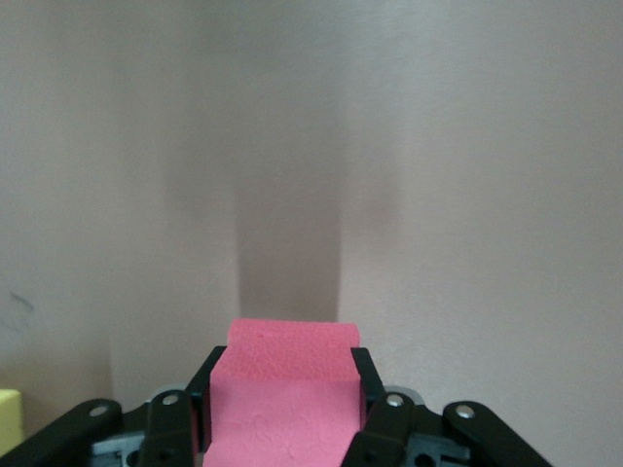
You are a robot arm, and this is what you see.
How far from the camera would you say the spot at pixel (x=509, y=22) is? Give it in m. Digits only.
0.217
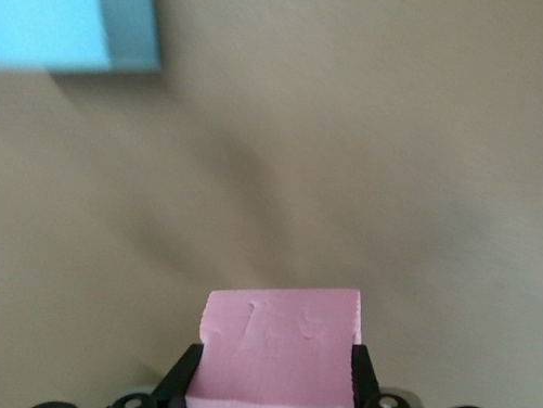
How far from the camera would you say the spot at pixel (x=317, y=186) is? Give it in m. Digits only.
0.238
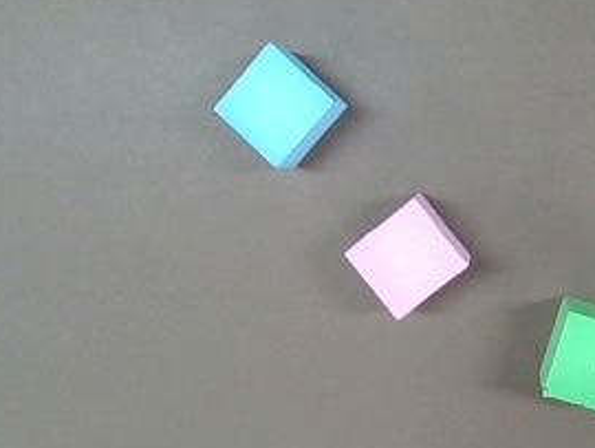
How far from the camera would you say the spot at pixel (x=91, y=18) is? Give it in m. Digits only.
0.670
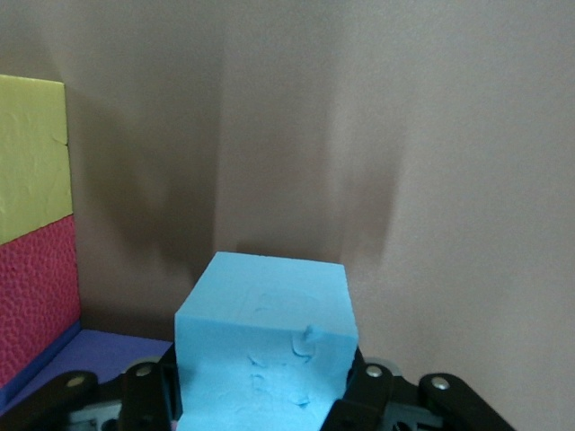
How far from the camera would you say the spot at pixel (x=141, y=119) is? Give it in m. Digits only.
0.156
